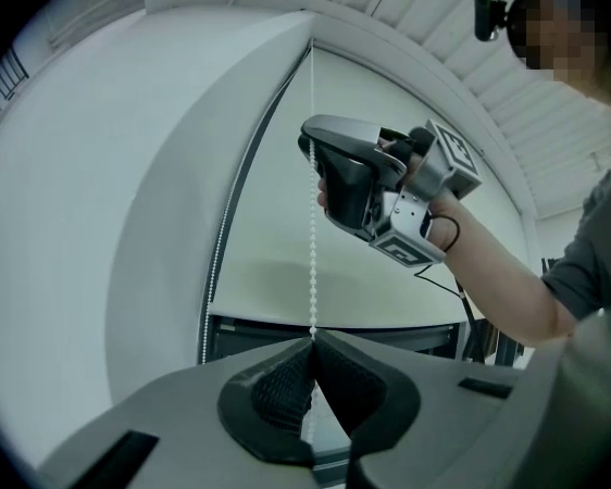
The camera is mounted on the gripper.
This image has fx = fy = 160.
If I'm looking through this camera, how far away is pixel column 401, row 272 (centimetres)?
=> ~35.8 centimetres
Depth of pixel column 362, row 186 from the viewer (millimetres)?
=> ~159 millimetres
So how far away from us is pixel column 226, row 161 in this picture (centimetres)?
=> ~33.3 centimetres
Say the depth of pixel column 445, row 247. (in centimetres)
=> ~14.2 centimetres
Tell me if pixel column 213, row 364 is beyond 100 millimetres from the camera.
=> no
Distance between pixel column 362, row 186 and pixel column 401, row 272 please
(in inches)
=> ~11.6 inches
